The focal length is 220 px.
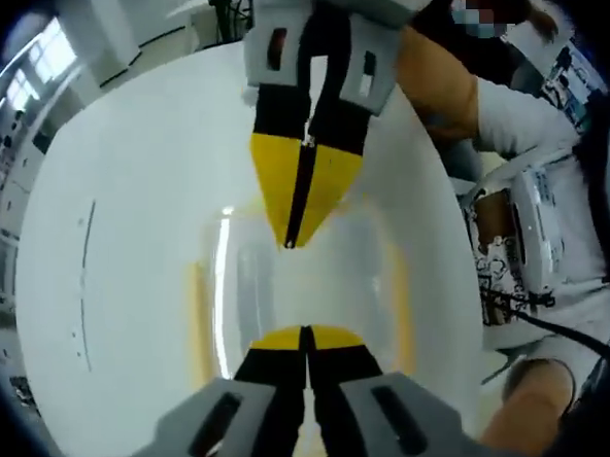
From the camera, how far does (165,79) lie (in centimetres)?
34.6

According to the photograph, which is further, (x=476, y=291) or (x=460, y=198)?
(x=460, y=198)

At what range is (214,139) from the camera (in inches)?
10.58

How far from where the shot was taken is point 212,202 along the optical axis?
23.6 cm

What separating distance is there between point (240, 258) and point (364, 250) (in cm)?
12.8

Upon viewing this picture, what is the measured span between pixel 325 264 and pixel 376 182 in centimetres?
11.6

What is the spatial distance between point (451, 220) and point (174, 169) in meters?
0.38

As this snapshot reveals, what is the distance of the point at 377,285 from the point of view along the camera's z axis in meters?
0.21

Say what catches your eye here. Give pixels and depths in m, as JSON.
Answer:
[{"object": "storage box", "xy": [302, 287], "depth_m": 0.206}, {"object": "counter", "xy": [122, 236], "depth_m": 0.220}]

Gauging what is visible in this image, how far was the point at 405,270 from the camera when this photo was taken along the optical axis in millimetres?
212

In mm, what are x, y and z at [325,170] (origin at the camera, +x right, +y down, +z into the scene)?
(8, -24, 87)

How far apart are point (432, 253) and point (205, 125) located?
0.36 meters

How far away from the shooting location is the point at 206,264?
0.696 ft

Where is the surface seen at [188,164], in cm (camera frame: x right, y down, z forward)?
(-15.9, -8.7, 25.5)

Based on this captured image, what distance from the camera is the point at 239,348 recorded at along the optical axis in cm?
18.4

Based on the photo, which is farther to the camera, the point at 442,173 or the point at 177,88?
the point at 177,88

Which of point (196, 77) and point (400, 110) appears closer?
point (400, 110)

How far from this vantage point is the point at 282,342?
0.09m
